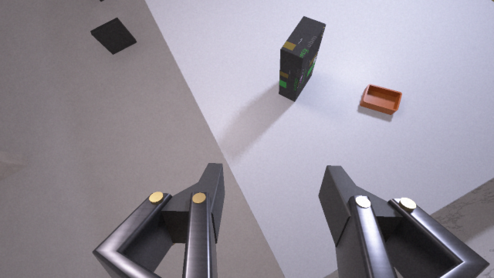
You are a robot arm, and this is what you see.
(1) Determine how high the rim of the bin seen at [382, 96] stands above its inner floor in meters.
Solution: 0.019
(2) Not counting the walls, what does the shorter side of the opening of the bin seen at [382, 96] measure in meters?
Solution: 0.043
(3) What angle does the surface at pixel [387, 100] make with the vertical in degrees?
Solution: 90
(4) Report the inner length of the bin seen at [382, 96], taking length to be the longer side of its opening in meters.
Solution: 0.066
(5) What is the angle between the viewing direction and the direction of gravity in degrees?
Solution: 19
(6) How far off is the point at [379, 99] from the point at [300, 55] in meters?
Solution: 0.250
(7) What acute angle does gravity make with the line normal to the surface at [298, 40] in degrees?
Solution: 0
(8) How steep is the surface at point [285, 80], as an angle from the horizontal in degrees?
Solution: 90
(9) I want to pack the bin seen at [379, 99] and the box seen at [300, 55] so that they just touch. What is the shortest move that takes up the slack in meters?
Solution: 0.127
